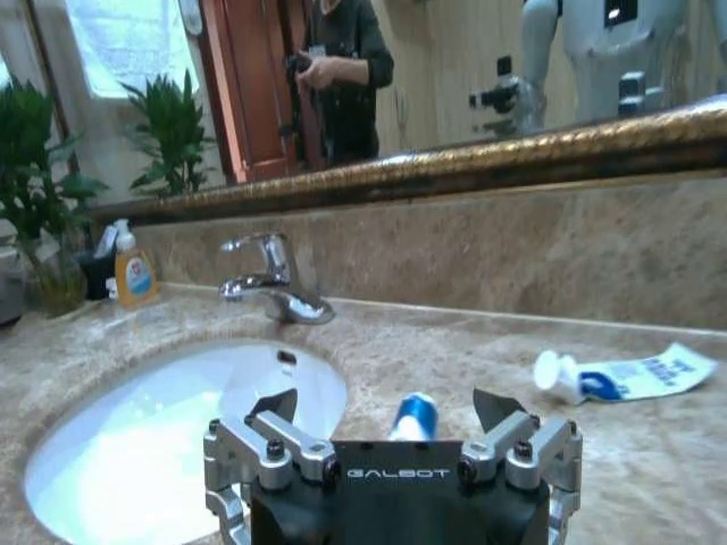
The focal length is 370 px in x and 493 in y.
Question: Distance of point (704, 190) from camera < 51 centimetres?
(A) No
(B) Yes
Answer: B

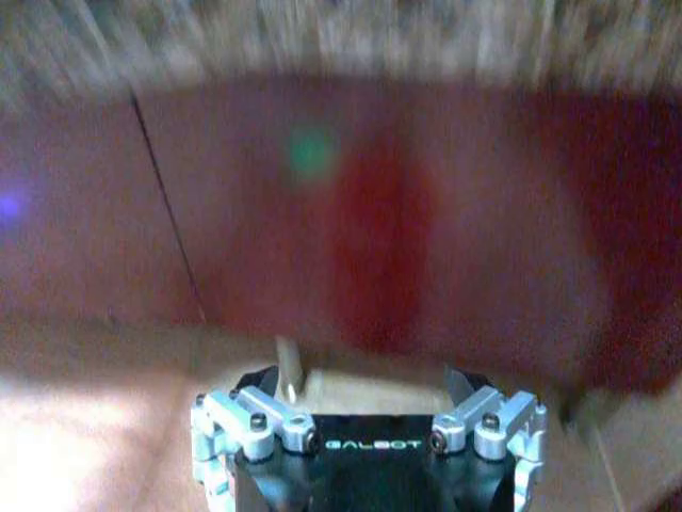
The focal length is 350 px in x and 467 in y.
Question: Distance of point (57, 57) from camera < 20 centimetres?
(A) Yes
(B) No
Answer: B

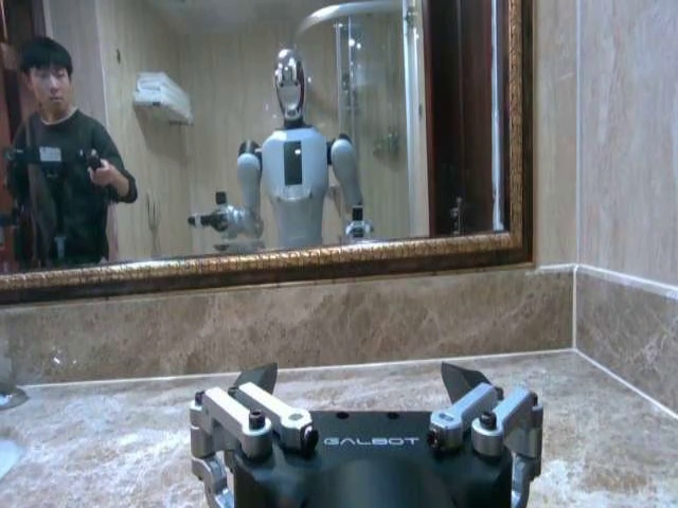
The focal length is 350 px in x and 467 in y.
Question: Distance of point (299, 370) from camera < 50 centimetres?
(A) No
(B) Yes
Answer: A

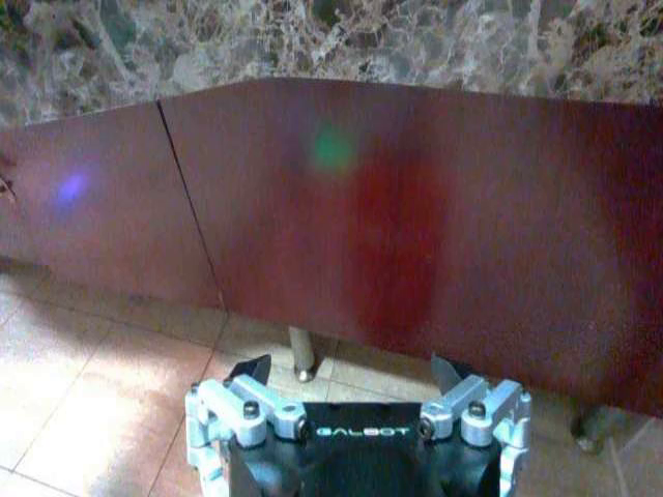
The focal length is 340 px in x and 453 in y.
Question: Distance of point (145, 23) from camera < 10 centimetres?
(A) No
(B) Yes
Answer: A

